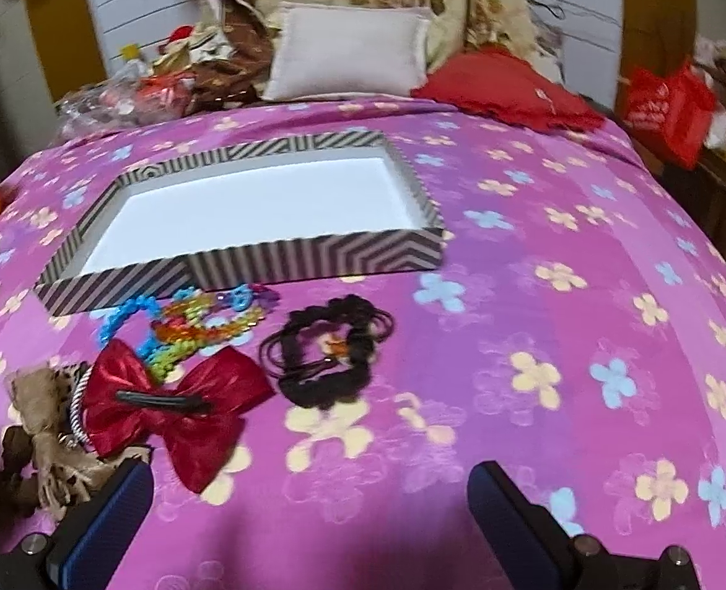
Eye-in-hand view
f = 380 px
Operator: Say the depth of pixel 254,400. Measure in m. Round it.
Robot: ~0.19 m
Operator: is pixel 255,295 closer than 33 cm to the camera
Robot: yes
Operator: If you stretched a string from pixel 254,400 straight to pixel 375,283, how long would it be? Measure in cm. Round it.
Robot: ~12 cm
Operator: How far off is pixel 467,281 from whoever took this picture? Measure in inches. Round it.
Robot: ~11 in
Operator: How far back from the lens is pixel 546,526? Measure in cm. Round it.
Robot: ~7 cm
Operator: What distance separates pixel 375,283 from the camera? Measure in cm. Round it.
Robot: ~26 cm
